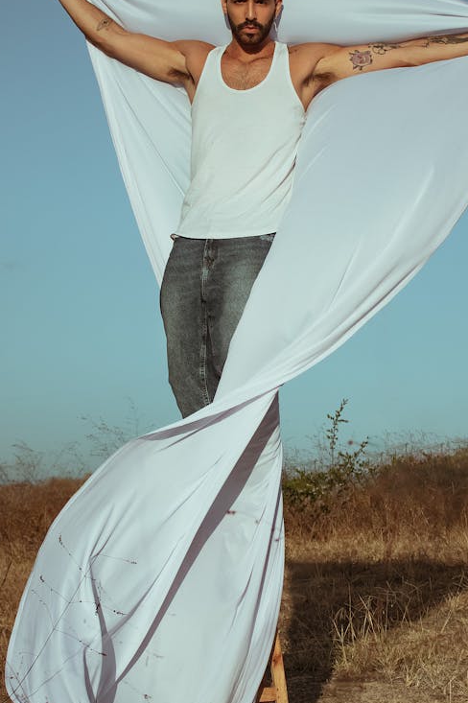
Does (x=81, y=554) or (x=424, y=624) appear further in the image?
(x=424, y=624)

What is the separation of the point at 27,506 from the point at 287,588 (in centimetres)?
320

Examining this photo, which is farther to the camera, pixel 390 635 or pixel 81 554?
pixel 390 635

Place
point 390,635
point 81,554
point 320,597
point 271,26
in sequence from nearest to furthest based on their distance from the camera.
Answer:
point 81,554 → point 271,26 → point 390,635 → point 320,597

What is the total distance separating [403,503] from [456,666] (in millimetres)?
4226

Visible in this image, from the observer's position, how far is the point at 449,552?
7075 mm

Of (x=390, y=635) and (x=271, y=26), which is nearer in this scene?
(x=271, y=26)

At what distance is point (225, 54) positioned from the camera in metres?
3.43

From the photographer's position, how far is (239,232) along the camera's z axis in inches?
127

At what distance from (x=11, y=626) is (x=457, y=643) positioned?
2.34m

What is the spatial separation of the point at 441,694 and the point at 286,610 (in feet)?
6.12

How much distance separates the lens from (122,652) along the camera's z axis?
2.90m

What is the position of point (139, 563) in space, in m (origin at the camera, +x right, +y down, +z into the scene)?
(-0.27, 0.60, 2.89)

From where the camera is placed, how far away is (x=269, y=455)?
10.3 feet

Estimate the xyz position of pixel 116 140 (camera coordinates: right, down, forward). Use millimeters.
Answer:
(-460, -827, 3987)

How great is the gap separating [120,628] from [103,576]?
0.51ft

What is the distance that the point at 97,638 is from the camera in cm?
289

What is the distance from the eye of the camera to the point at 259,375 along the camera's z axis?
299 cm

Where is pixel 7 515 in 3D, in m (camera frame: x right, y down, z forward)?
(-1.91, 1.38, 8.62)

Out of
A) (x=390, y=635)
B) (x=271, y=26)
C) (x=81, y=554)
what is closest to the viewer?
(x=81, y=554)

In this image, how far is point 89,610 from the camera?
2888 millimetres

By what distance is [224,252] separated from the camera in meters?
3.24

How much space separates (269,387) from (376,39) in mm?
1411
